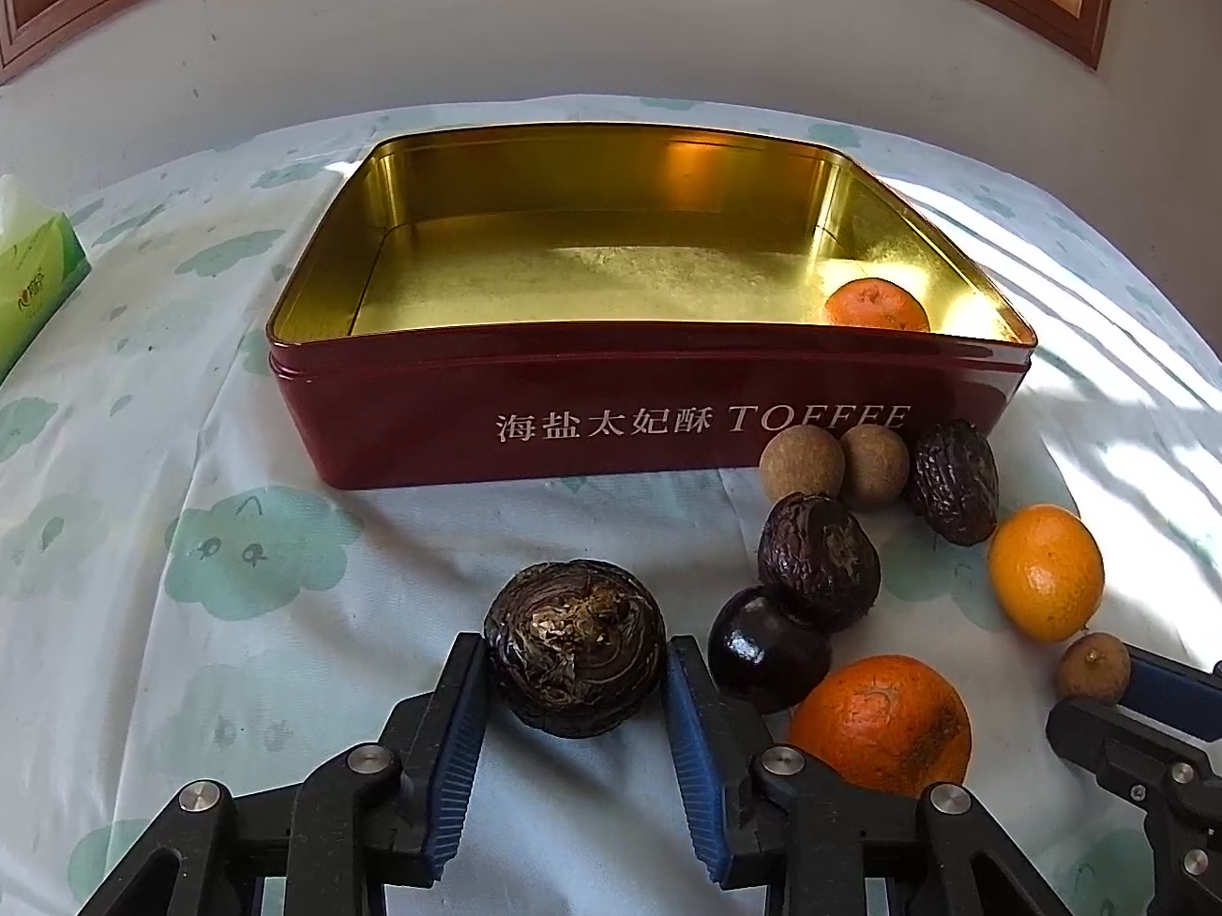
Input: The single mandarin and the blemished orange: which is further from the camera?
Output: The single mandarin.
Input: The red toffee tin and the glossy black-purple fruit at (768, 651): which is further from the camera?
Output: The red toffee tin.
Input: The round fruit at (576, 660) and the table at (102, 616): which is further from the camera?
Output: The table.
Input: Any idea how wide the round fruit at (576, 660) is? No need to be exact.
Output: 3 cm.
